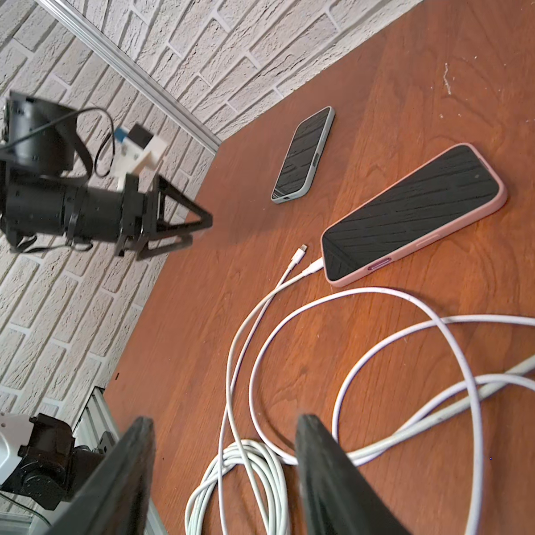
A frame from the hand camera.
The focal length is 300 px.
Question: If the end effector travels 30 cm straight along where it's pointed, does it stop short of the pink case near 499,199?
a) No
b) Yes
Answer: a

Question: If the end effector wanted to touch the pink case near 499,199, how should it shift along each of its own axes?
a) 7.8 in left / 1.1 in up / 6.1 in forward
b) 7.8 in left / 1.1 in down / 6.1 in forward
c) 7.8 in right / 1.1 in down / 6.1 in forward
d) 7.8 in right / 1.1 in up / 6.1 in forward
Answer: d

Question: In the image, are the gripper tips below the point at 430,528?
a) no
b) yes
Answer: a

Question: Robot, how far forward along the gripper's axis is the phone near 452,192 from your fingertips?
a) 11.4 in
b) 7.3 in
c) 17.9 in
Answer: b

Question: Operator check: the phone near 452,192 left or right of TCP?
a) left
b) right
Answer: b

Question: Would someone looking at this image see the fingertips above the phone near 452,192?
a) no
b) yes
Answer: a

